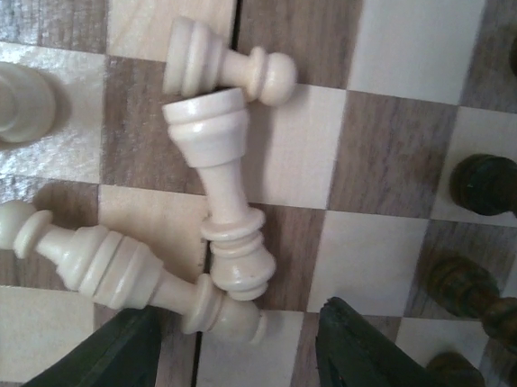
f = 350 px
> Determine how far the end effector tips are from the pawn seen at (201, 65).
65 mm
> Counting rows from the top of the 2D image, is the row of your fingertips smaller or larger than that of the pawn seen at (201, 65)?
larger
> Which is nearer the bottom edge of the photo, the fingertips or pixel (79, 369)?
pixel (79, 369)
